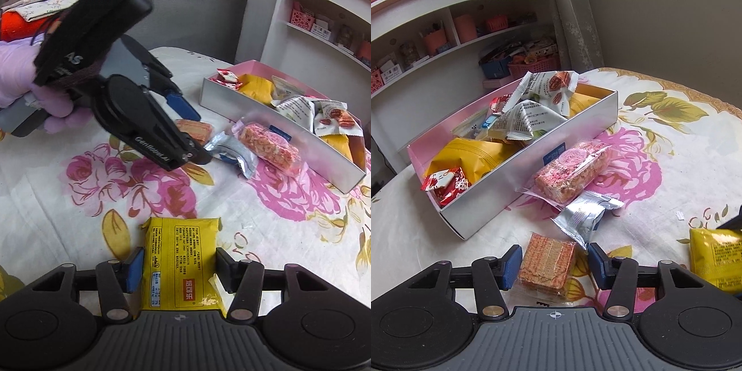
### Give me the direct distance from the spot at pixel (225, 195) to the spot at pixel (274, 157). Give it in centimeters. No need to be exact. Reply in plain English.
The Euclidean distance from the spot at pixel (225, 195) to the spot at pixel (274, 157) measures 8 cm.

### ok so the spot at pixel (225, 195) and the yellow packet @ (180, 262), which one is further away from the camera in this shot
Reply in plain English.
Between the spot at pixel (225, 195) and the yellow packet @ (180, 262), the object deeper in the scene is the spot at pixel (225, 195).

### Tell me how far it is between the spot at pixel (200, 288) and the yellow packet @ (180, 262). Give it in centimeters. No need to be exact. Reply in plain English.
The 3D distance between the spot at pixel (200, 288) and the yellow packet @ (180, 262) comes to 2 cm.

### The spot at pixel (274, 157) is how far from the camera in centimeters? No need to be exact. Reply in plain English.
The distance between the camera and the spot at pixel (274, 157) comes out to 22 cm.

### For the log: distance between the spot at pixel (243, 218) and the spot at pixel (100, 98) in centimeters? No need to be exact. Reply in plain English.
The straight-line distance between the spot at pixel (243, 218) and the spot at pixel (100, 98) is 16 cm.

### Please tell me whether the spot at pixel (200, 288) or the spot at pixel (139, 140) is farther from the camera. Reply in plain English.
Seen from the camera, of the spot at pixel (200, 288) and the spot at pixel (139, 140) the further one is the spot at pixel (139, 140).

